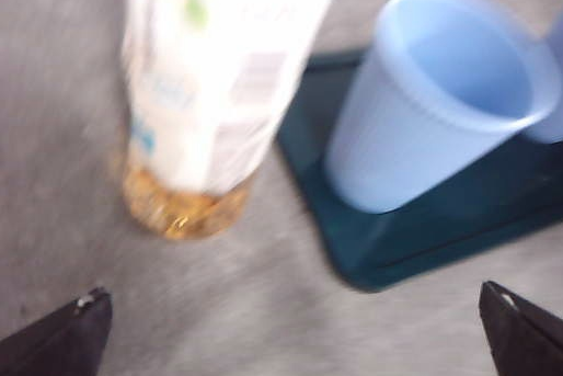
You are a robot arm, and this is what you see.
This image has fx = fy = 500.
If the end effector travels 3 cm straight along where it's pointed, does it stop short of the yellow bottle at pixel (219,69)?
yes

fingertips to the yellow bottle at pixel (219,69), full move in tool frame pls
2.4 cm left; 5.0 cm up; 4.6 cm forward

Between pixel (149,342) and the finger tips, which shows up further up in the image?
the finger tips

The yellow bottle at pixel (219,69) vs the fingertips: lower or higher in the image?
higher

